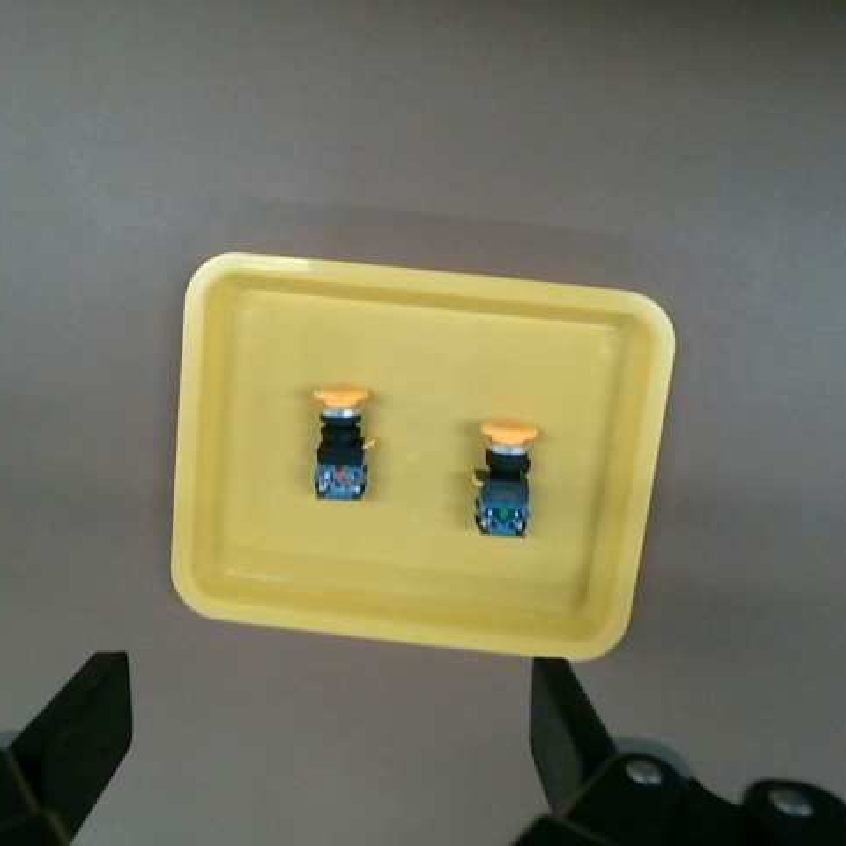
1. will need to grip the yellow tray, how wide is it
33.1 cm
